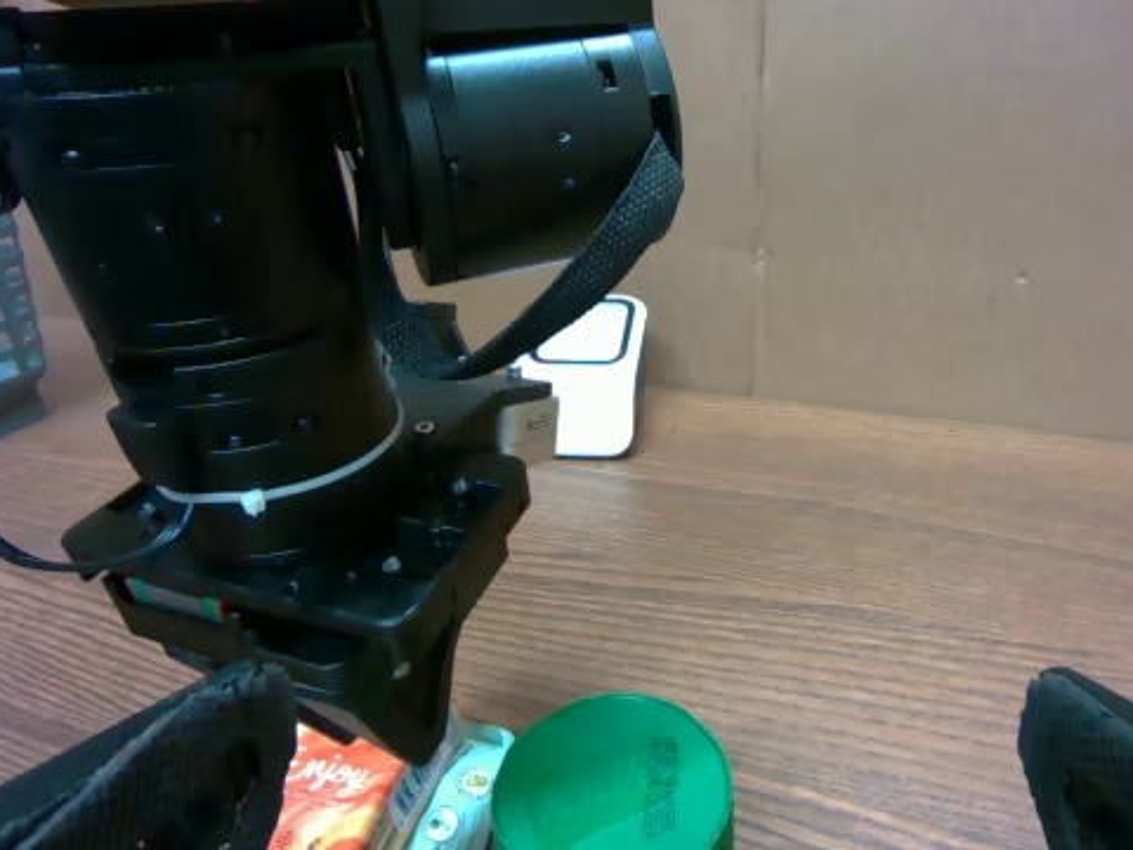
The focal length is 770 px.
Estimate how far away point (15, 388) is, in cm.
61.5
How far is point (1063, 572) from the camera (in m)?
0.420
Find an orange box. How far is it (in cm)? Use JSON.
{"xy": [343, 777], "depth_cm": 25.0}
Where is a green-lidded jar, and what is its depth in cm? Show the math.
Pixel: (614, 780)
Edge pixels: (501, 772), (730, 772)
Span in the image = 730 - 501 = 229 px
Physical span ≈ 6.3 cm
Depth = focal length · physical span / span in the image = 770 · 6.3 / 229 = 21.2 cm
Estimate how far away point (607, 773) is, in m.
0.208
